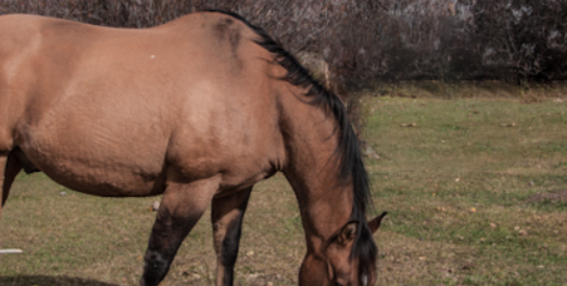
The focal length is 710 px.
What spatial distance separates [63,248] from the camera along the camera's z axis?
696 centimetres

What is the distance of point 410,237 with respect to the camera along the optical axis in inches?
297

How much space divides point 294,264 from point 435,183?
4470 mm

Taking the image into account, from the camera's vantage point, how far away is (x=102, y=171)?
4245 mm

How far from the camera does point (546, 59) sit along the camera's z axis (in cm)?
2244

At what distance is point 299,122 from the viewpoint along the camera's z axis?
432 cm

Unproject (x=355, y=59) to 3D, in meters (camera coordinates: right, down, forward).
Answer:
(1.98, -2.32, 20.16)

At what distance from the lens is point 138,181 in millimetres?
4296

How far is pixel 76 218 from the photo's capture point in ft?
27.0

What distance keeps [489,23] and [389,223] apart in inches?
656

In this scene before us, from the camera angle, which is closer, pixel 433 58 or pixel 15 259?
pixel 15 259

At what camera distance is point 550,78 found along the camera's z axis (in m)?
22.5

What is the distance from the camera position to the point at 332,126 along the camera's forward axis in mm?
4358

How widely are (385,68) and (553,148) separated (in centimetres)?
1009

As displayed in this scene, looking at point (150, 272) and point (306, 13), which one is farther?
point (306, 13)

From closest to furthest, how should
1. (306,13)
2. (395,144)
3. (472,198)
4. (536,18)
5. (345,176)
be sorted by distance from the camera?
(345,176), (472,198), (395,144), (306,13), (536,18)

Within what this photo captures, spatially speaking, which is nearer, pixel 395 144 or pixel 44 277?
pixel 44 277

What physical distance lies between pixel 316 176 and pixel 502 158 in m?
8.88

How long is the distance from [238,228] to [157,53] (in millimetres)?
1334

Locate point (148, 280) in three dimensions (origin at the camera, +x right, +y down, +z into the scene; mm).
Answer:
(-827, 847, 4323)

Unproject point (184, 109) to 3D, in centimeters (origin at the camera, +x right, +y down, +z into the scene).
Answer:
(-58, -19, 413)

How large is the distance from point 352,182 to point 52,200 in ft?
19.9

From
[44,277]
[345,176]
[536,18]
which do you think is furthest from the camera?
[536,18]
